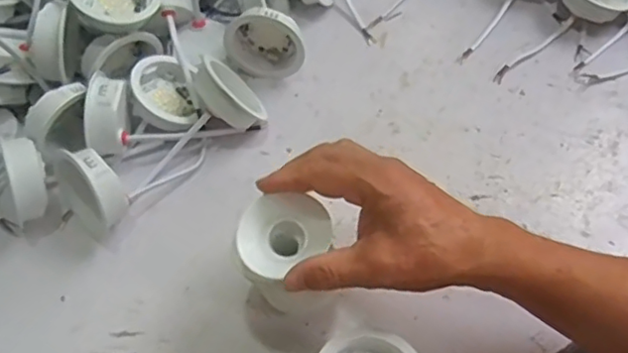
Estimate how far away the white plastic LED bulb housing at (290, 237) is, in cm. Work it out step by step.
Opposite edges: (235, 238), (333, 237)
Actual span ≈ 6.3 cm
Span in pixels = √((333 − 235)² + (238 − 237)²) = 98 px
Focal length ≈ 600 px
Distance = focal length × actual span / span in pixels = 600 × 6.3 / 98 = 38.6 cm
